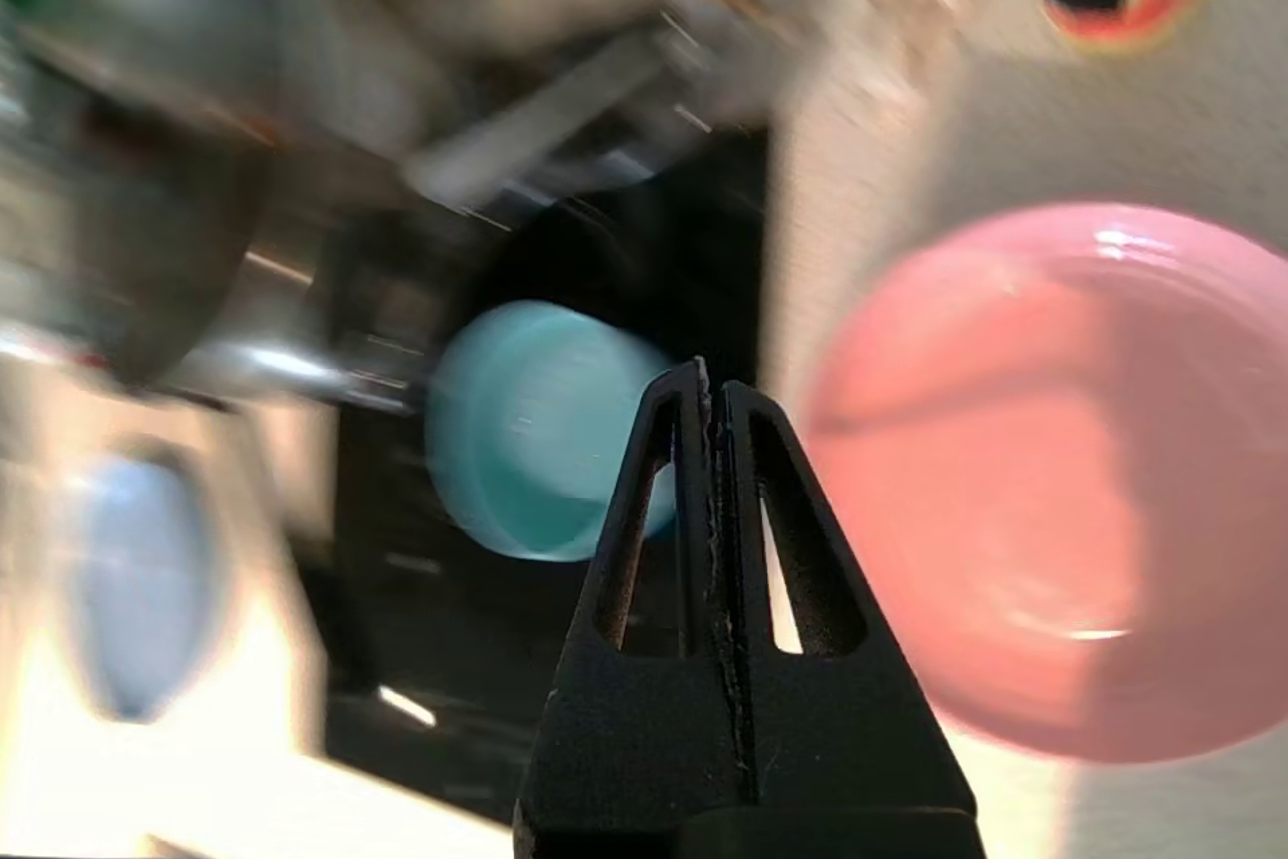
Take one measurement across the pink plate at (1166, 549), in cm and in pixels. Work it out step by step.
Physical span: about 19.2 cm
Edges: (1002, 217), (1257, 733)
Span in pixels = sqrt((1257 - 1002)^2 + (733 - 217)^2) = 576 px
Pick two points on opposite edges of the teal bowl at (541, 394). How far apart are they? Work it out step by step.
Physical span: about 11.9 cm
Edges: (481, 543), (575, 311)
Span in pixels = sqrt((575 - 481)^2 + (543 - 311)^2) = 250 px
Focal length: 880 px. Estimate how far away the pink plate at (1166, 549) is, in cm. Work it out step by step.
Depth = focal length * physical span / span in pixels = 880 * 19.2 / 576 = 29.3 cm
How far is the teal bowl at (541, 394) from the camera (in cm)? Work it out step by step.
Depth = focal length * physical span / span in pixels = 880 * 11.9 / 250 = 41.9 cm
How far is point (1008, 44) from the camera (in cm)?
33.6
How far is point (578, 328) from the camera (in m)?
0.405
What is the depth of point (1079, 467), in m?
0.320
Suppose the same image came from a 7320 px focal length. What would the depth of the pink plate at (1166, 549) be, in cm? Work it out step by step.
Depth = focal length * physical span / span in pixels = 7320 * 19.2 / 576 = 244.0 cm
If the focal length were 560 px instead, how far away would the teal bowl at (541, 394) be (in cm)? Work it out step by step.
Depth = focal length * physical span / span in pixels = 560 * 11.9 / 250 = 26.7 cm
